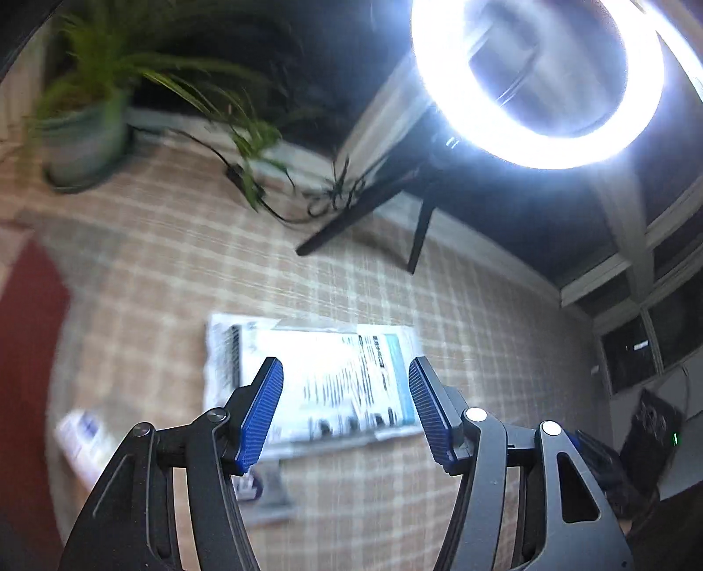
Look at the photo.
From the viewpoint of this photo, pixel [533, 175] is 39.8cm away.
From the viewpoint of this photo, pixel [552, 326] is 64.0cm away.
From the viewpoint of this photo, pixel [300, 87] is 28.6cm away.
